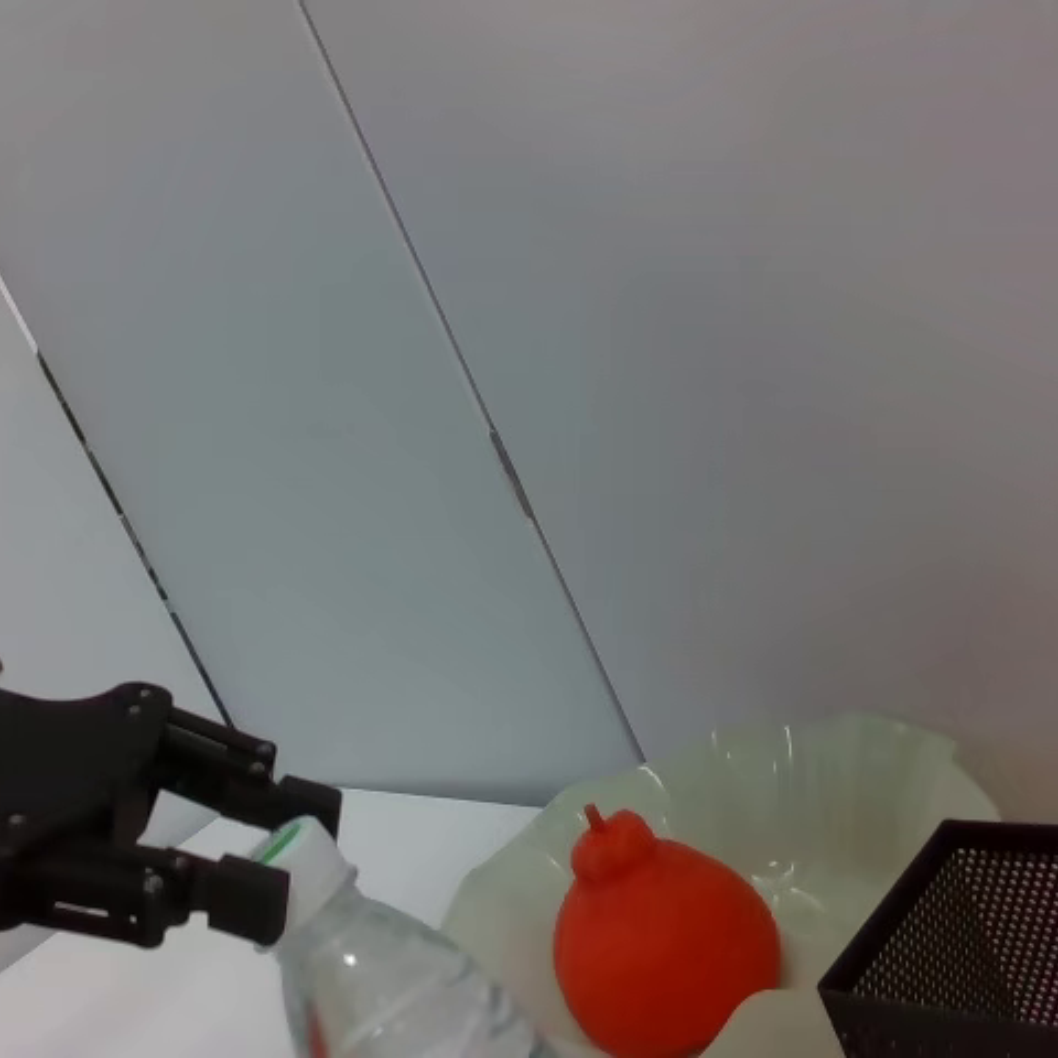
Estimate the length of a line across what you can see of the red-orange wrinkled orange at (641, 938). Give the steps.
Real size ≈ 8.2 cm
Edge pixels: (556, 918), (781, 972)
Size in the image = √((781 - 556)² + (972 - 918)²) = 231 px
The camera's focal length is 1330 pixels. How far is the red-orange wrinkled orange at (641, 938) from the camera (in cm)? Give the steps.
Distance = focal length · real size / size in the image = 1330 · 8.2 / 231 = 47.2 cm
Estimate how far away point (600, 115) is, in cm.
52.4
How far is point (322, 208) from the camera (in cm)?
67.0
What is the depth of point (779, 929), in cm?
52.7
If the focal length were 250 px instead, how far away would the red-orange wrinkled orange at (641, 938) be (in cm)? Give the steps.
Distance = focal length · real size / size in the image = 250 · 8.2 / 231 = 8.9 cm
